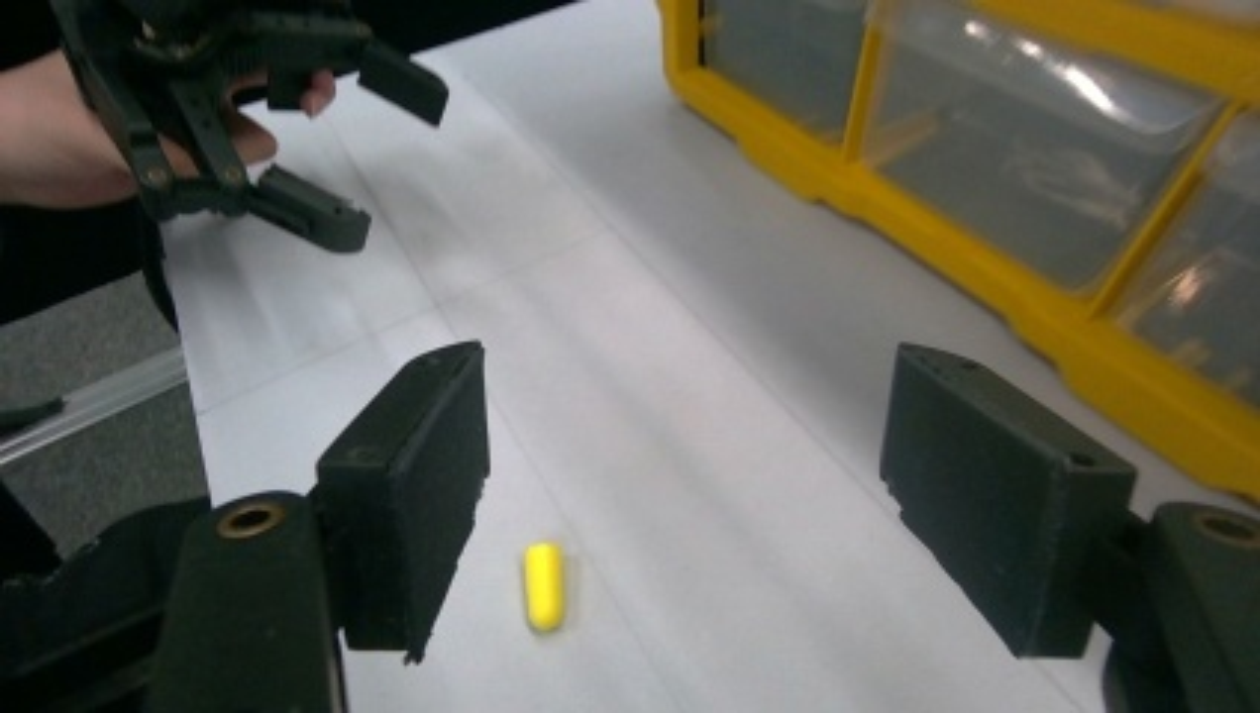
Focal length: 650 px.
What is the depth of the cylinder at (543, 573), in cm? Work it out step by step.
Real size ≈ 2.6 cm
Opposite edges: (543, 542), (543, 631)
Apparent size = 631 − 542 = 89 px
Distance = focal length × real size / apparent size = 650 × 2.6 / 89 = 19.0 cm
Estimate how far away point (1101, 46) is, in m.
0.186
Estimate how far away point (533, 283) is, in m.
0.298
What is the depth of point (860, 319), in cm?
27.1
